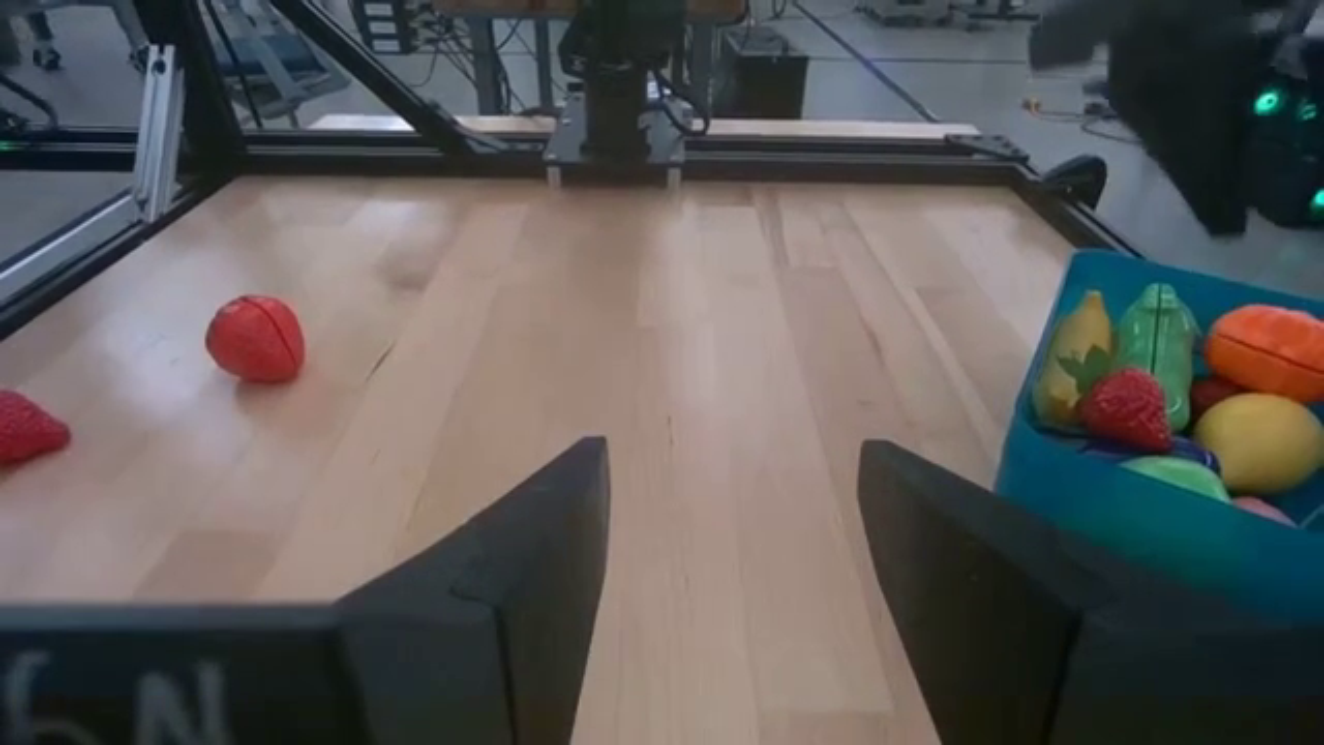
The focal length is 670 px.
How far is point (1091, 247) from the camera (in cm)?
50.4
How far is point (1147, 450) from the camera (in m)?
0.28
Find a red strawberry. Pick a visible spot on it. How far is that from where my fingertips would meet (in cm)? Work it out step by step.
Where the fingertips would meet: pixel (724, 485), depth: about 10.9 cm
Red strawberry: pixel (1124, 412), depth: about 28.2 cm
Forward = object depth - fingertip depth = 28.2 - 10.9 = 17.3 cm
Right of the fingertips: about 18.7 cm
Down from the fingertips: about -0.1 cm
Total distance = sqrt(forward^2 + right^2 + down^2) = sqrt(17.3^2 + 18.7^2 + (-0.1)^2) = 25.5 cm
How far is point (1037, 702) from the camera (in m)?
0.06
